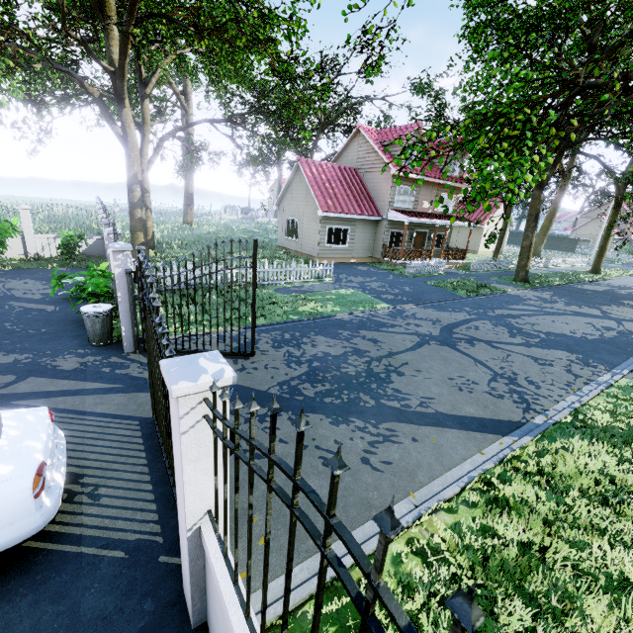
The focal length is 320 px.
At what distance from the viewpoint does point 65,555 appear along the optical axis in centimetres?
336

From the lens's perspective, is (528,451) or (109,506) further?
(528,451)

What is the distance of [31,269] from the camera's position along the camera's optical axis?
46.9 ft

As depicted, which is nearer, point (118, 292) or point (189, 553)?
point (189, 553)

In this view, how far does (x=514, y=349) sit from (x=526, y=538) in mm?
7268

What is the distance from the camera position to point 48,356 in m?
7.20

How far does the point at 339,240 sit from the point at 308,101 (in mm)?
12003

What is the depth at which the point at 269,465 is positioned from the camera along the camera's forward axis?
4.31 ft

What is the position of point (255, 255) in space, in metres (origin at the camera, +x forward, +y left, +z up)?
(7.09, 1.36, 1.36)

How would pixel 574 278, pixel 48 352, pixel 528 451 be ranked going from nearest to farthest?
1. pixel 528 451
2. pixel 48 352
3. pixel 574 278

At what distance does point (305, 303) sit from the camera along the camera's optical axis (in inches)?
498

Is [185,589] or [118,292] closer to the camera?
[185,589]

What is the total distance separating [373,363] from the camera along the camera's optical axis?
27.1ft

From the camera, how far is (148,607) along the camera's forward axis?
2.99 metres

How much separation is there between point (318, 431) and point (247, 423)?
1268 mm

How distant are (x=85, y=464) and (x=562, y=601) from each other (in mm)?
6039

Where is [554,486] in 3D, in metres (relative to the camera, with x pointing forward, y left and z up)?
(4.66, -3.50, -2.50)

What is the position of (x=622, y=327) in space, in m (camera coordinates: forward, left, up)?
(13.55, -13.11, -0.49)

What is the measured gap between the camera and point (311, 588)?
3.24 metres

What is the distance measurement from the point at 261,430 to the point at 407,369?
428 centimetres

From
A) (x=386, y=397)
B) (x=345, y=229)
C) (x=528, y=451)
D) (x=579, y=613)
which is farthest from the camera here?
(x=345, y=229)

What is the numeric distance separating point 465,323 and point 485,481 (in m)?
8.28

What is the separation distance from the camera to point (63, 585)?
3.11 m
